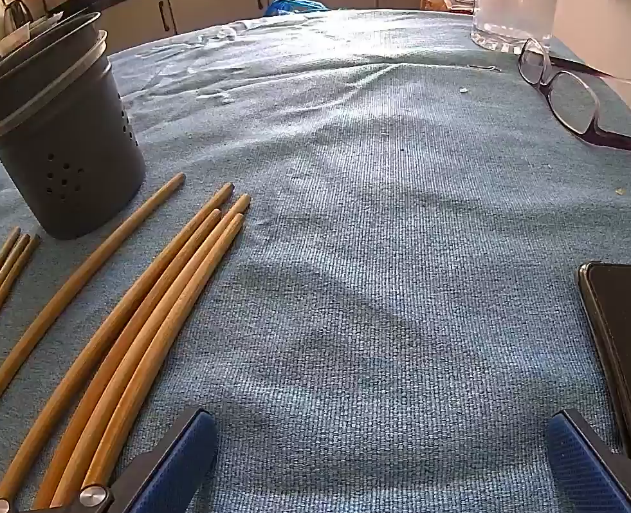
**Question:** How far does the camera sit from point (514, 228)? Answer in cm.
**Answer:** approximately 14.9 cm

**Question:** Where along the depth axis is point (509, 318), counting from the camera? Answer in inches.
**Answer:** approximately 4.8 in

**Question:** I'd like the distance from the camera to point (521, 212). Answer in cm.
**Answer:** approximately 15.6 cm

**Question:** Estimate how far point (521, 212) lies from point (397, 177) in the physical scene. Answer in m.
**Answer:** approximately 0.059 m

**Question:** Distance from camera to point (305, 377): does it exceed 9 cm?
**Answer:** yes

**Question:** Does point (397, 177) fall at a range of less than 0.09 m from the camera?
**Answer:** no

